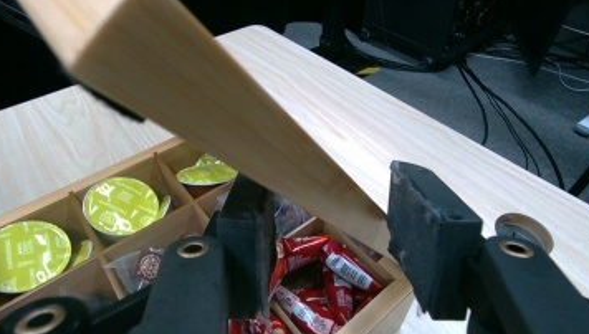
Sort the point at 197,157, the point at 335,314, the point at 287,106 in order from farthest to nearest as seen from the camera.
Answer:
the point at 287,106
the point at 197,157
the point at 335,314

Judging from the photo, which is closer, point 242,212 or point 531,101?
point 242,212

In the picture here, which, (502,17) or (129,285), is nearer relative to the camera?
(129,285)

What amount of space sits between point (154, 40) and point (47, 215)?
0.292 metres

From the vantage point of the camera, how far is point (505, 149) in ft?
4.333

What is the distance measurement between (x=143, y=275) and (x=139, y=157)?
0.111m

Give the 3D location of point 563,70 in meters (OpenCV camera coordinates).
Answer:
(1.294, -0.466, 1.692)

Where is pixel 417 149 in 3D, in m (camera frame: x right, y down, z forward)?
(0.144, -0.020, 0.417)

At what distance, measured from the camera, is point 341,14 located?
1.521 m

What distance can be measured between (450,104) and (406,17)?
1.531ft

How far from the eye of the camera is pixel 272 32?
25.35 inches

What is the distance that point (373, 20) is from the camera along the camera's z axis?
5.744ft

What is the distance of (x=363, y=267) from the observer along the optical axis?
235 mm

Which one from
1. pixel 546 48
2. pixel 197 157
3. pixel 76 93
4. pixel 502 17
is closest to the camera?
pixel 197 157

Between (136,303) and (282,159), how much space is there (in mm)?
36

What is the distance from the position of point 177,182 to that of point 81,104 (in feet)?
1.000

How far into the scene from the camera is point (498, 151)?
4.307ft

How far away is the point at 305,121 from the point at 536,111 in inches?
56.55

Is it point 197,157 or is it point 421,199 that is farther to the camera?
point 197,157

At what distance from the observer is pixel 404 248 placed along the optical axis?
0.088 metres

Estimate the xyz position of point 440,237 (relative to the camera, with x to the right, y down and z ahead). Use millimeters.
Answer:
(29, 14, 70)

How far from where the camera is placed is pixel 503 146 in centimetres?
133.0

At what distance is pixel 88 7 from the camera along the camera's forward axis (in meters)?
0.040
